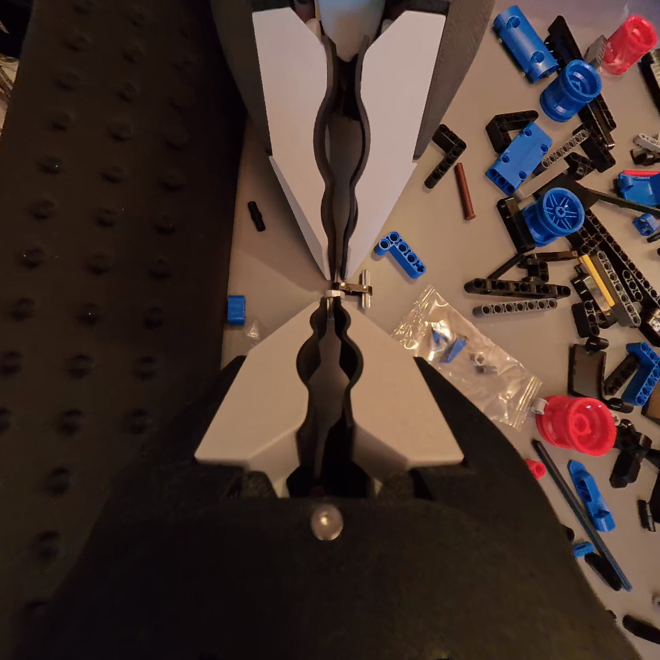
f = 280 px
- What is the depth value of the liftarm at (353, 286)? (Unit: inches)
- I'd say 6.1 inches.
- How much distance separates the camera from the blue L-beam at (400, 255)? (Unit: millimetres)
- Roughly 163 millimetres.
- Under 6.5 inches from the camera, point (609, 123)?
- No.
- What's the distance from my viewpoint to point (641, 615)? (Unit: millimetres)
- It's 159 millimetres away.
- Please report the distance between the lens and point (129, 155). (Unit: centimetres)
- Its depth is about 12.8 centimetres.
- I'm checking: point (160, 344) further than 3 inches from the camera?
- Yes.
